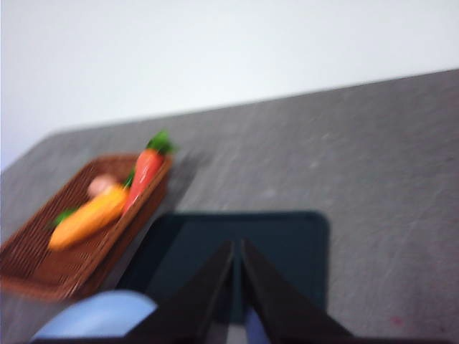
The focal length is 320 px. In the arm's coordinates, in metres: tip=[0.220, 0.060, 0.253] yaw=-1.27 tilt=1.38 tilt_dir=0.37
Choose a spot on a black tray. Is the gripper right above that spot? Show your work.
Black tray: pixel (286, 244)
Going straight down, the gripper lands: below the image
Offset right in the image ≈ -0.003 m
Offset up in the image ≈ 0.205 m
Image right, in the arm's axes = (cos(yaw), sin(yaw)) = (cos(-1.27), sin(-1.27)) = (0.296, -0.955)
Image up, in the arm's axes = (-sin(yaw), cos(yaw)) = (0.955, 0.296)
Move = offset right × image right + offset up × image up = -0.003 × (0.296, -0.955) + 0.205 × (0.955, 0.296) = (0.195, 0.064) m
Goal = tip + move = (0.220, 0.060) + (0.195, 0.064) = (0.415, 0.124) m
Distance to move = √(0.195² + 0.064²) = 0.205 m
Lined up (within 0.02 m)? 0.205 ≥ 0.02, so no
